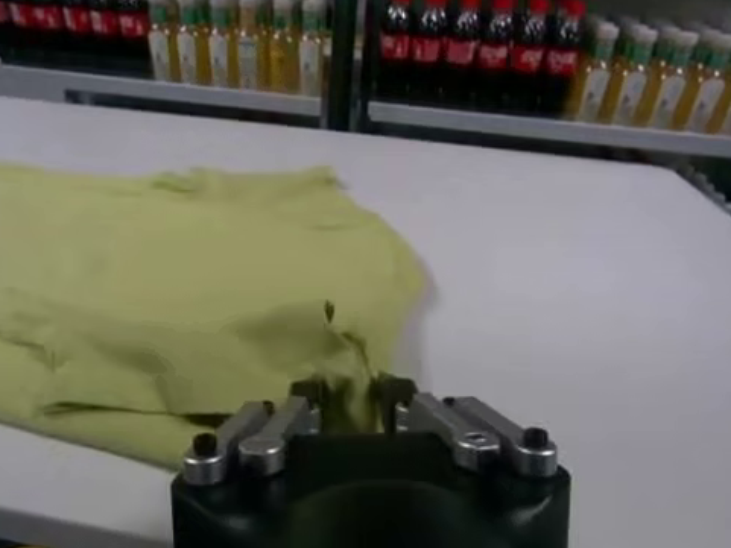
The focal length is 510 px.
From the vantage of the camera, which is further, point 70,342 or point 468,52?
point 468,52

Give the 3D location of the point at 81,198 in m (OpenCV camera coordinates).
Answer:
(-0.260, -0.069, 0.447)

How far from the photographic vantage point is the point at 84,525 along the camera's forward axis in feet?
0.661

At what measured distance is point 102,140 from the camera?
0.594 metres

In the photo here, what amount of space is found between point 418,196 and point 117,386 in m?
0.356

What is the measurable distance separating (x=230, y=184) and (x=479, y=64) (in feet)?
2.661

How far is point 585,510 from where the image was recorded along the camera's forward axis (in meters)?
0.233

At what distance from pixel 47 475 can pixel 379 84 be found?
3.531ft

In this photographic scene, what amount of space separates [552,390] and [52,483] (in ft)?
0.867

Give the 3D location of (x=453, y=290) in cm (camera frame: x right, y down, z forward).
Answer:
(6.6, 1.3, 38.5)

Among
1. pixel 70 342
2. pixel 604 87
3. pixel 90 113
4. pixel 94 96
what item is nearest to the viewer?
pixel 70 342

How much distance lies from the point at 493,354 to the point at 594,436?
0.246 ft

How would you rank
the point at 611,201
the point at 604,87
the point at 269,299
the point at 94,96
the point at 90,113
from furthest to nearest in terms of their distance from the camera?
the point at 94,96, the point at 604,87, the point at 90,113, the point at 611,201, the point at 269,299

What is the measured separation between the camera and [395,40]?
1096 mm

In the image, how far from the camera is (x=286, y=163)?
580 mm

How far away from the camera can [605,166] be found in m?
0.655

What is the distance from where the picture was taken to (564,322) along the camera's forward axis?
14.26 inches

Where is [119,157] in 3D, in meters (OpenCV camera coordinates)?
(-0.278, -0.132, 0.556)

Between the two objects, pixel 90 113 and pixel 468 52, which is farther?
pixel 468 52

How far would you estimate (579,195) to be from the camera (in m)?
0.570

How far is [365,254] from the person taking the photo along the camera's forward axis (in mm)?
402

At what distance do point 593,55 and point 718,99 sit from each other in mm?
273

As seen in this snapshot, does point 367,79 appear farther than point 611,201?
Yes
